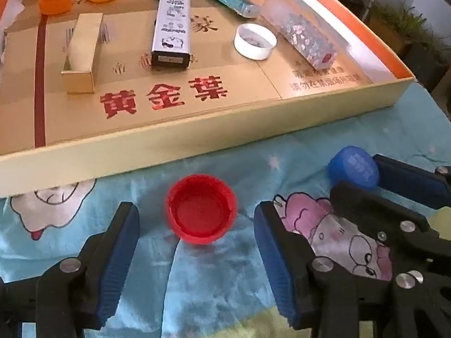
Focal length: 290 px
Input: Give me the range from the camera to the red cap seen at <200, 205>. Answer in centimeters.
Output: 12.9 cm.
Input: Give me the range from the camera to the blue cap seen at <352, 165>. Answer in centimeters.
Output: 13.7 cm.
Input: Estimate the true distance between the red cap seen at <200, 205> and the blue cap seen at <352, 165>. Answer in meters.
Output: Approximately 0.082 m.
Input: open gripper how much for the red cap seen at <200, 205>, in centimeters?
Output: 3.0 cm wide.
